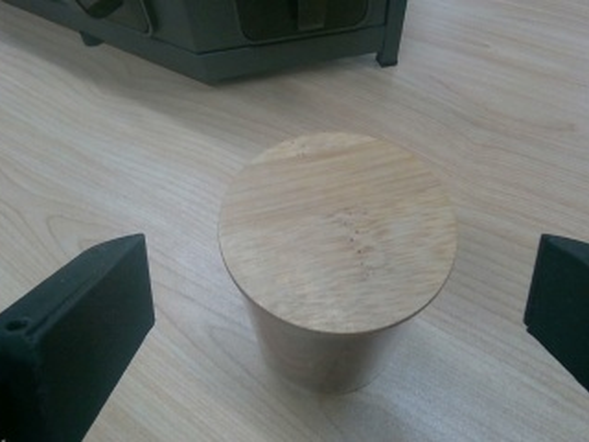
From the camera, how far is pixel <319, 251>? about 10.5cm
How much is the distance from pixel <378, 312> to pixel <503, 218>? about 14.7cm
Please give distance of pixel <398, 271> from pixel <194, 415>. about 11.1cm
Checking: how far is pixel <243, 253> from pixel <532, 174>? about 19.3cm
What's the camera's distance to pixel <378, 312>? about 9.5cm
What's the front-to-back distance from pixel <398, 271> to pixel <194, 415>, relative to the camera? about 6.0cm
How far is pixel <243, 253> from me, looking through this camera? about 10.5cm
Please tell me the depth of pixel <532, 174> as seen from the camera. about 22.3cm
